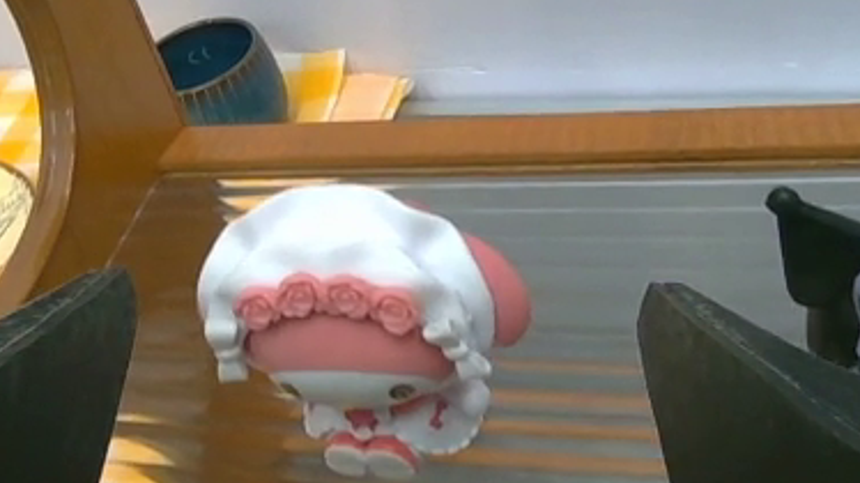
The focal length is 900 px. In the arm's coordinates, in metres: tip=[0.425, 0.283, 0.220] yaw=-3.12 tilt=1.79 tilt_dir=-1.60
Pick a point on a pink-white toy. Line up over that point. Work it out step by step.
Pink-white toy: pixel (359, 316)
Spot straight below the gripper: (380, 307)
Error right in the image ≈ -0.003 m
Error up in the image ≈ -0.005 m
Image right, in the arm's axes = (cos(yaw), sin(yaw)) = (cos(-3.12), sin(-3.12)) = (-1.000, -0.022)
Image up, in the arm's axes = (-sin(yaw), cos(yaw)) = (0.022, -1.000)
Move = error right × image right + error up × image up = -0.003 × (-1.000, -0.022) + (-0.005) × (0.022, -1.000) = (0.003, 0.005) m
Target = tip + move = (0.425, 0.283) + (0.003, 0.005) = (0.428, 0.288) m
Distance to move = √(0.003² + 0.005²) = 0.006 m
Already lined up (within 0.02 m)? 0.006 < 0.02, so yes
